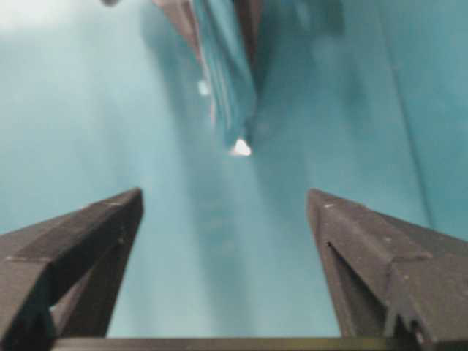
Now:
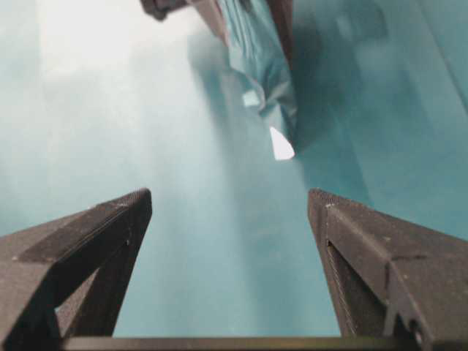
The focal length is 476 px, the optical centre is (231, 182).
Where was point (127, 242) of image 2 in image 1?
on the gripper
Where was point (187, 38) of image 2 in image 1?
[139, 9]
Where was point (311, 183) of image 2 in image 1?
[264, 178]
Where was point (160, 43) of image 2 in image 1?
[109, 11]
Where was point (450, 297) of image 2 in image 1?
on the gripper
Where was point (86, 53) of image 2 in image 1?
[24, 13]
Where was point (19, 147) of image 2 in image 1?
out of view
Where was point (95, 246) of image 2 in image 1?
on the gripper
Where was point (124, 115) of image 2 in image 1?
[73, 93]
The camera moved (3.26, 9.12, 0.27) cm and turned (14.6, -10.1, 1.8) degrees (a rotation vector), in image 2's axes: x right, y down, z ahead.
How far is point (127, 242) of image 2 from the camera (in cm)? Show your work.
Same point in image 1: it moves with the camera, so can't triangulate
Estimated depth ≈ 13.4 cm
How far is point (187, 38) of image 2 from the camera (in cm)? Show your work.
Same point in image 1: (139, 9)
Lens distortion: small
Corrected for the turn = (139, 9) rotated by (-14.6, 10.1, -1.8) degrees = (224, 141)
Disparity in y = 141 − 38 = 103 px
Pixels from centre = 141 − 182 = -41 px
Depth = (focal length × move down − pixels from centre × move ahead) / disparity = (476 × 9.12 − (-41) × 0.27) / 103 = (4341.12 − (-11.07)) / 103 = 4352.19 / 103 = 42.3 cm
